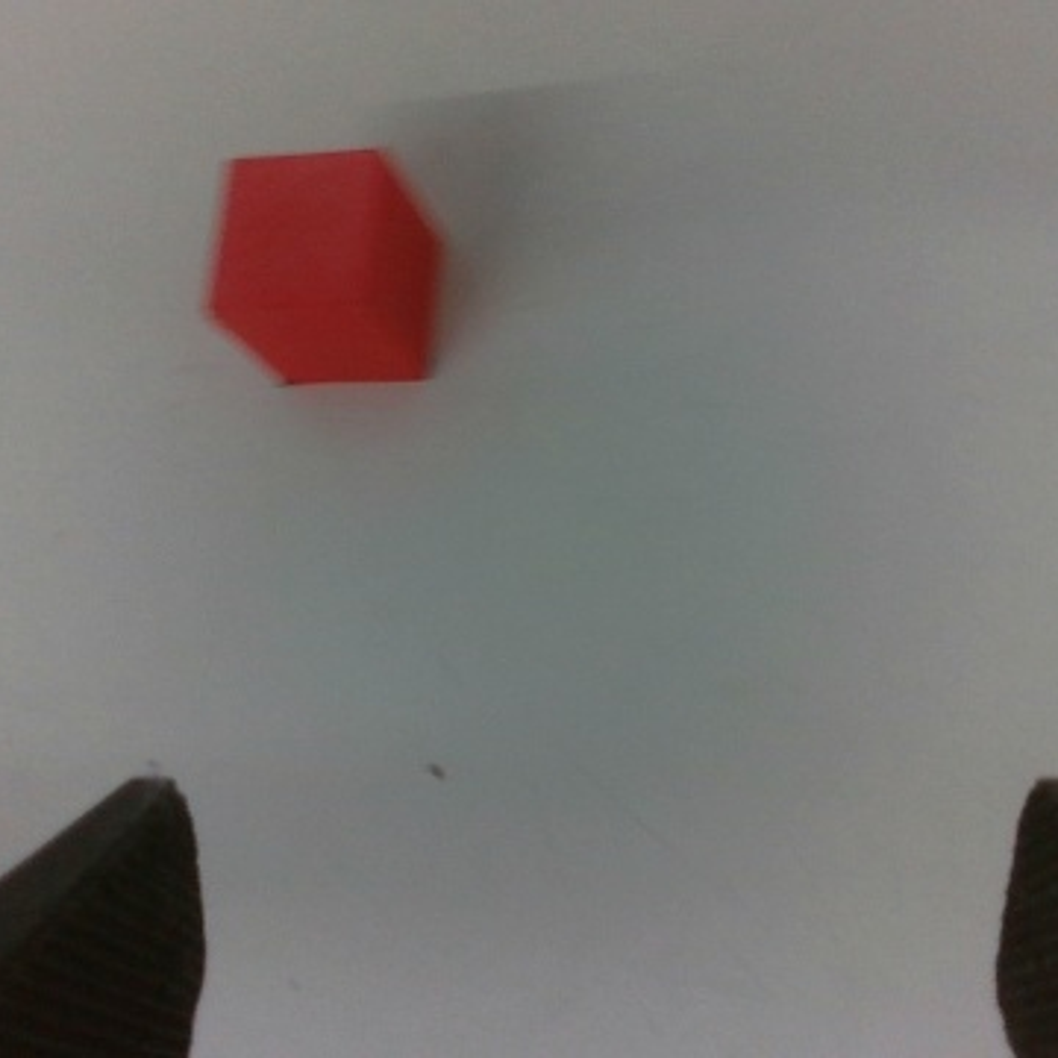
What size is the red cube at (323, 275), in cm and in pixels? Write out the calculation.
Actual size ≈ 6.9 cm
Edges: (323, 154), (323, 380)
Apparent size = 380 - 154 = 226 px
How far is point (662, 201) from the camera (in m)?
0.410
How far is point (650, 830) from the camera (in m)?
0.354
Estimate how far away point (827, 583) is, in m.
0.362
